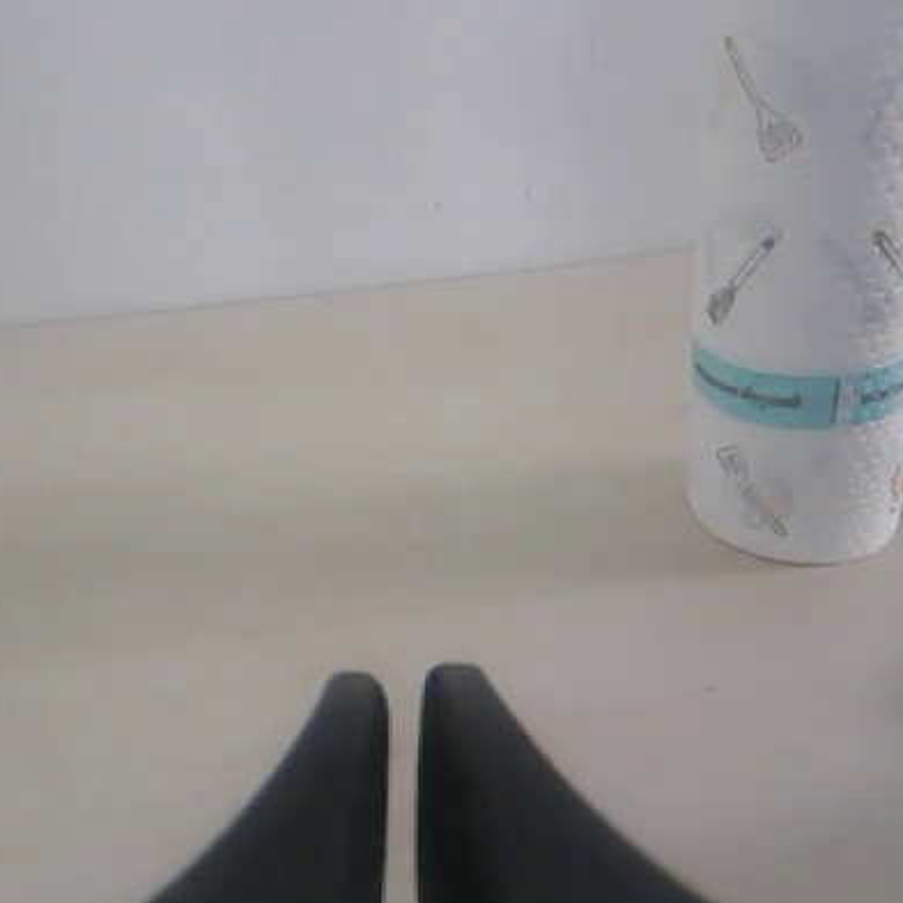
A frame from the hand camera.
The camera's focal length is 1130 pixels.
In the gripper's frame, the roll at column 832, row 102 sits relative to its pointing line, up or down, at 6.4 cm up.
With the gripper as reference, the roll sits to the right.
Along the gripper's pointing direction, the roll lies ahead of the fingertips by 25.3 cm.
